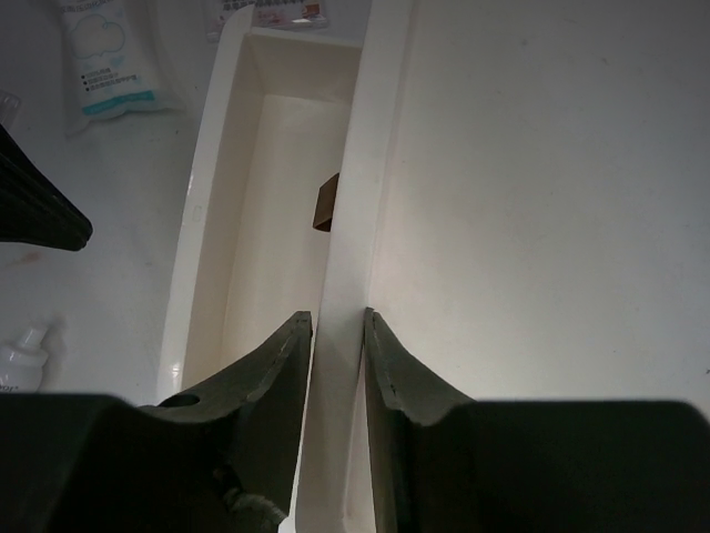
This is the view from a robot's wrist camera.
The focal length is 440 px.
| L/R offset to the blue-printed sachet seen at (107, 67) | 20.9 cm to the left |
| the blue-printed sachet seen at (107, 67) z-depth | 36.9 cm |
